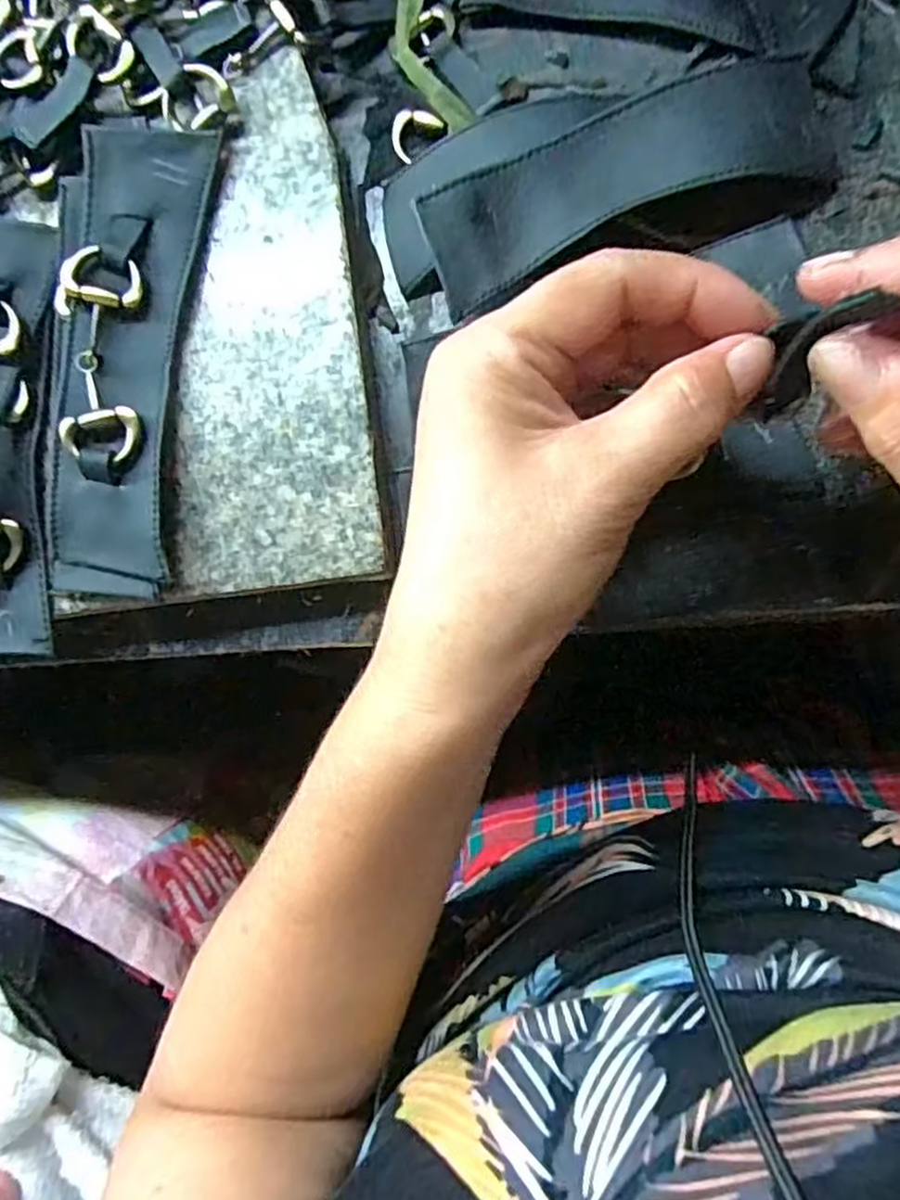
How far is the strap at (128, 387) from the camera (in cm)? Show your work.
Edge pixels: (148, 124), (87, 596)
Real size ≈ 16.3 cm
Apparent size = sqrt((148 - 87)^2 + (596 - 124)^2) = 476 px
Focal length ≈ 720 px
Distance from the camera = focal length * real size / apparent size = 720 * 16.3 / 476 = 24.7 cm
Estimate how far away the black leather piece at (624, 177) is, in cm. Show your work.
Edge pixels: (424, 244), (821, 119)
Real size ≈ 13.2 cm
Apparent size = sqrt((821 - 424)^2 + (244 - 119)^2) = 416 px
Distance from the camera = focal length * real size / apparent size = 720 * 13.2 / 416 = 22.8 cm
